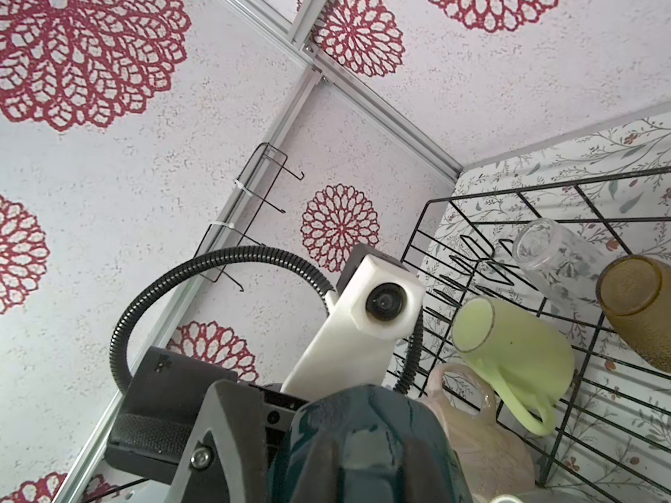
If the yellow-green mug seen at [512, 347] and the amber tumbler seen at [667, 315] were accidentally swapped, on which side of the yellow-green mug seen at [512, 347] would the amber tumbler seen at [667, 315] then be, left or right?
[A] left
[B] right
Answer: [A] left
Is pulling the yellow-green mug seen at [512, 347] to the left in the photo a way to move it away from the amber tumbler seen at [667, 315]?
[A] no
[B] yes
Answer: [B] yes
